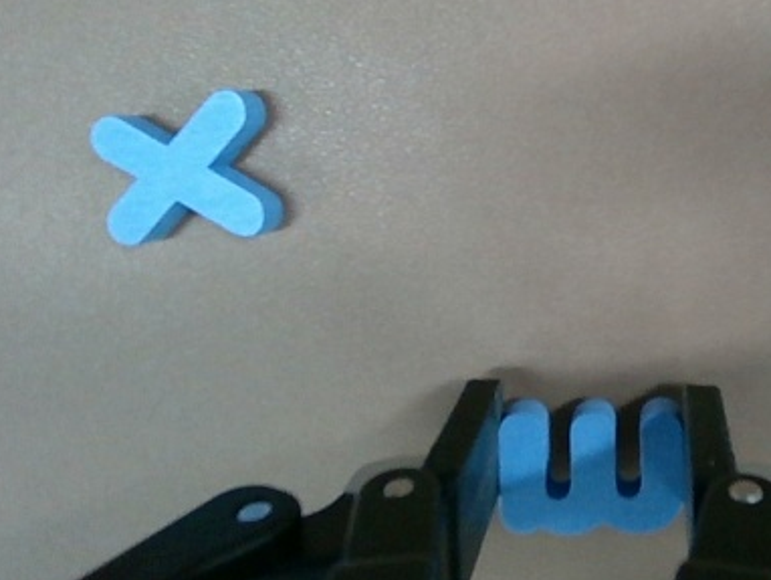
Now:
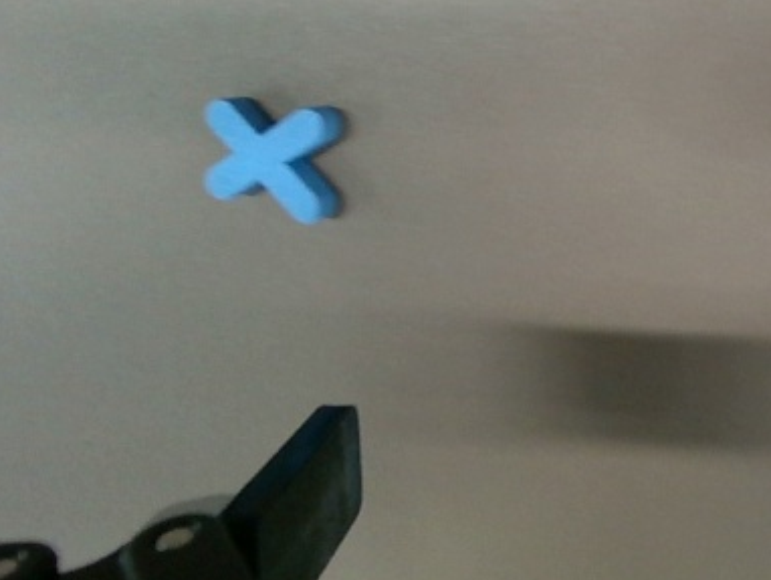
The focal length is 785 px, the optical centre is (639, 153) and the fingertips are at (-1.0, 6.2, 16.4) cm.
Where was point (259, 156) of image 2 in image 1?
[172, 171]
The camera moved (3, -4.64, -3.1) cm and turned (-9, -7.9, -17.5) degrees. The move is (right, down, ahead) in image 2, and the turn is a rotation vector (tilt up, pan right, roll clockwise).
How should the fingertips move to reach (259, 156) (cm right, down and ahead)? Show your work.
Match in image 1: (172, 171)
Lens distortion: small
Corrected for the turn = (172, 171) rotated by (9, 7.9, 17.5) degrees = (332, -68)
Disparity in y = -68 − 156 = -224 px
Pixels from centre = -68 − 153 = -221 px
Depth = (focal length × move down − pixels from centre × move ahead) / disparity = (785 × (-4.64) − (-221) × (-3.1)) / (-224) = (-3642.4 − 685.1) / (-224) = -4327.5 / (-224) = 19.3 cm
Right of the camera = (x − centre x) × depth / focal length = (259 − 639) × 19.3 / 785 = -9.3 cm
Down from the camera = (y − centre y) × depth / focal length = (156 − 153) × 19.3 / 785 = 0.1 cm
From the fingertips = (right, down, depth) − fingertips = (-9.3, 0.1, 19.3) − (-1.0, 6.2, 16.4) = (-8.3, -6.1, 2.9) cm
Between the fingers? no
